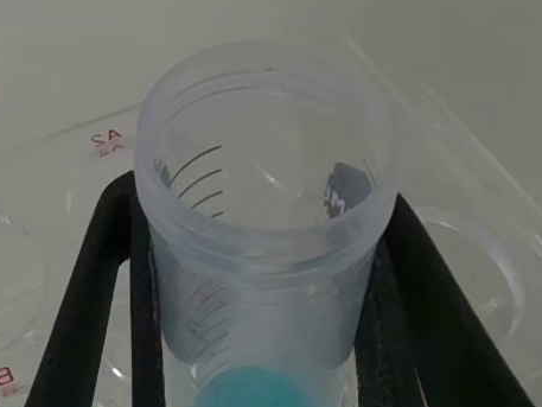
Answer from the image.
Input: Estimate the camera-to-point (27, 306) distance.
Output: roughly 206 millimeters
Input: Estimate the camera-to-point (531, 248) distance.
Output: roughly 245 millimeters
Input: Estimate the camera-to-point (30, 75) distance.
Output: roughly 253 millimeters
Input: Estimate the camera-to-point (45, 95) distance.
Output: roughly 248 millimeters
